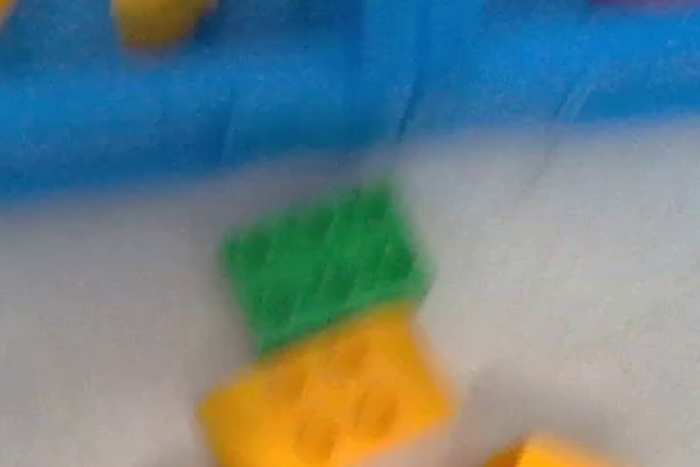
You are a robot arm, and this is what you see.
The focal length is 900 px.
Suppose the image is rotated 180 degrees. Which of the yellow brick at (350, 392) or the green brick at (308, 267) would end up nearer the bottom edge? Answer: The green brick.
If a waterline drawn on the image rose steadily from its bottom edge, which of the green brick at (308, 267) or the yellow brick at (350, 392) would it reach last? Answer: The green brick.
